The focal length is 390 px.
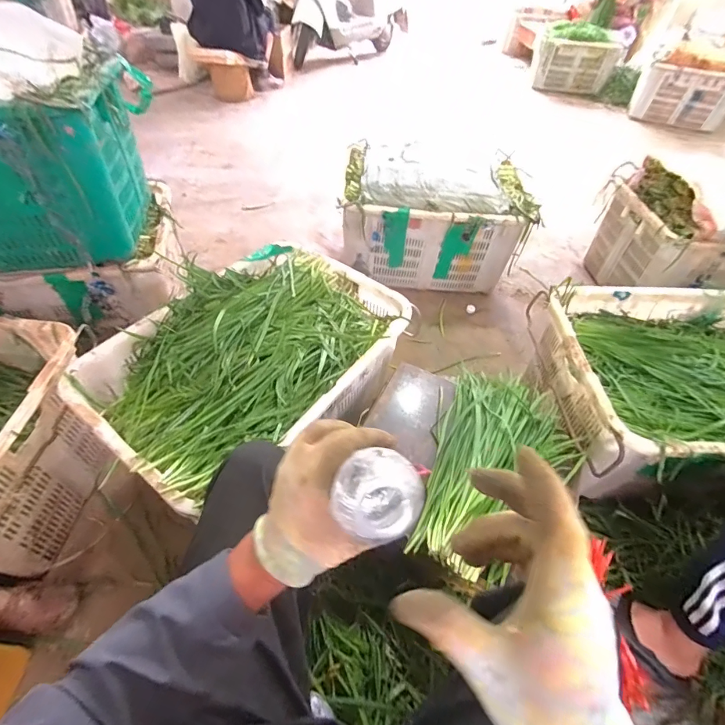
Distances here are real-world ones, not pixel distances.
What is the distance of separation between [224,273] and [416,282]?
2.573 ft

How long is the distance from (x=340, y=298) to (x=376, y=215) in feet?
1.426

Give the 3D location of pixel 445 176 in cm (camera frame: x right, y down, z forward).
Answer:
(28.9, -64.5, 133.5)

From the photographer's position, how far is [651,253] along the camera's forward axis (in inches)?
50.32

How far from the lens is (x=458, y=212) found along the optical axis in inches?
49.55

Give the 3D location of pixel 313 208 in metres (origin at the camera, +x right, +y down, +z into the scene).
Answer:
(-0.263, -0.825, 2.061)

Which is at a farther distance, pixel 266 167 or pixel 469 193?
pixel 266 167

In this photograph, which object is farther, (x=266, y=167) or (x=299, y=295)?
(x=266, y=167)

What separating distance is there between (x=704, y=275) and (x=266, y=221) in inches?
71.15

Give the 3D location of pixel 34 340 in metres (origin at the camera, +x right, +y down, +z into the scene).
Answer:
(-0.746, -0.050, 0.877)

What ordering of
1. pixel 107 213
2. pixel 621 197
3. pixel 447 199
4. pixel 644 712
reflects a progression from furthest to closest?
pixel 621 197 > pixel 447 199 > pixel 107 213 > pixel 644 712

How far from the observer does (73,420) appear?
0.873 m

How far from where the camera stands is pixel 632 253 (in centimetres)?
139.3

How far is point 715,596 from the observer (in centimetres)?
63.7

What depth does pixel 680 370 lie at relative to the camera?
3.072ft

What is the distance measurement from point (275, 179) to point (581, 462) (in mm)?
2240

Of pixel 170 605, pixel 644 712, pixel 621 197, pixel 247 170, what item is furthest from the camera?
pixel 247 170

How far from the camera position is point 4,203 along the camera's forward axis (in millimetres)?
842

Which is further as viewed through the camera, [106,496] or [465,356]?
[465,356]

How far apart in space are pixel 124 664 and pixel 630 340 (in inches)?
45.82

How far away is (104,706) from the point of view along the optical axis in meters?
0.299

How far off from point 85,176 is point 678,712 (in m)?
1.634

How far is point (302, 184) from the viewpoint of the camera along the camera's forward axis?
2.263 metres
